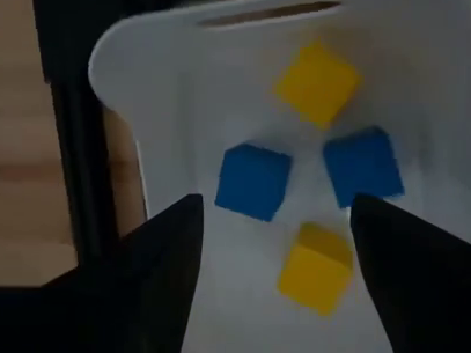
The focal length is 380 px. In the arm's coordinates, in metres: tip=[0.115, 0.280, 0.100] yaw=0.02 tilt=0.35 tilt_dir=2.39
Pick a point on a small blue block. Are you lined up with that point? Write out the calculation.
Small blue block: pixel (256, 168)
Spot straight below the gripper: (313, 161)
Offset right in the image ≈ -0.026 m
Offset up in the image ≈ 0.000 m
Image right, in the arm's axes = (cos(yaw), sin(yaw)) = (cos(0.02), sin(0.02)) = (1.000, 0.020)
Image up, in the arm's axes = (-sin(yaw), cos(yaw)) = (-0.020, 1.000)
Move = offset right × image right + offset up × image up = -0.026 × (1.000, 0.020) + 0.000 × (-0.020, 1.000) = (-0.026, -0.001) m
Target = tip + move = (0.115, 0.280) + (-0.026, -0.001) = (0.089, 0.279) m
Length of the move = √((-0.026)² + (-0.001)²) = 0.026 m
Lined up (within 0.02 m)? 0.026 ≥ 0.02, so no
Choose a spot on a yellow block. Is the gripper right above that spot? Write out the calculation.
Yellow block: pixel (317, 270)
Spot straight below the gripper: (313, 161)
Offset right in the image ≈ 0.006 m
Offset up in the image ≈ -0.050 m
Image right, in the arm's axes = (cos(yaw), sin(yaw)) = (cos(0.02), sin(0.02)) = (1.000, 0.020)
Image up, in the arm's axes = (-sin(yaw), cos(yaw)) = (-0.020, 1.000)
Move = offset right × image right + offset up × image up = 0.006 × (1.000, 0.020) + (-0.050) × (-0.020, 1.000) = (0.007, -0.050) m
Target = tip + move = (0.115, 0.280) + (0.007, -0.050) = (0.122, 0.230) m
Length of the move = √(0.007² + (-0.050)²) = 0.050 m
Lined up (within 0.02 m)? 0.050 ≥ 0.02, so no
